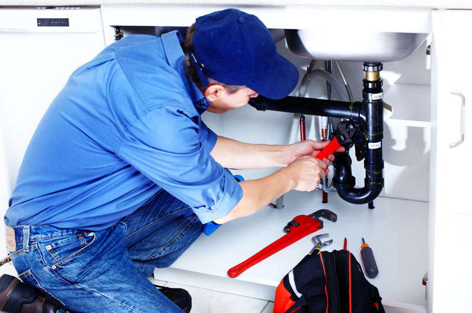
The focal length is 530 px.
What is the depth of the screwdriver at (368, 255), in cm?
144.1
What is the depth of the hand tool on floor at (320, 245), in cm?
155.1
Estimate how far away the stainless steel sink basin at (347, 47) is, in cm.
120.0
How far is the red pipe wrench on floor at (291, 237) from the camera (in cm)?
160.0
